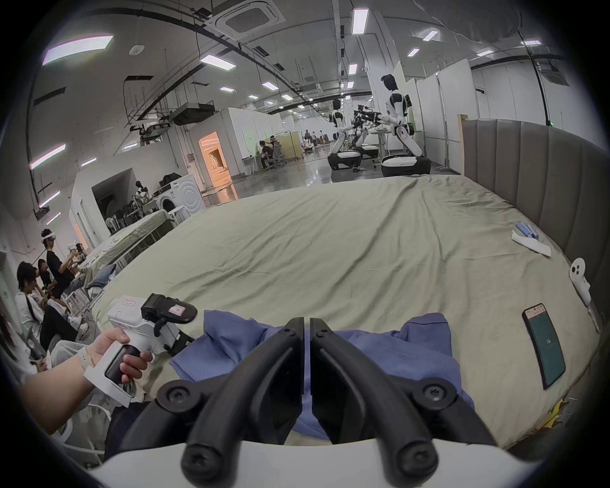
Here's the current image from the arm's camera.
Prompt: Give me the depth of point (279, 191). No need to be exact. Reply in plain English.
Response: The z-distance from the camera to point (279, 191) is 1.1 metres.

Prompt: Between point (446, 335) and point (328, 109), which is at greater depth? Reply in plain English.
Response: Between point (446, 335) and point (328, 109), the greater distance from the camera belongs to point (328, 109).

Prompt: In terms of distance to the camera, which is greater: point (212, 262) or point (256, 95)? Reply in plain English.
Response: Of the pair point (212, 262) and point (256, 95), the one farther out is point (256, 95).

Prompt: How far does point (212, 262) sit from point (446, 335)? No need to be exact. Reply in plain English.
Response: The distance of point (446, 335) from point (212, 262) is about 0.6 metres.

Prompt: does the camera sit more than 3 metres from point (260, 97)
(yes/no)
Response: yes

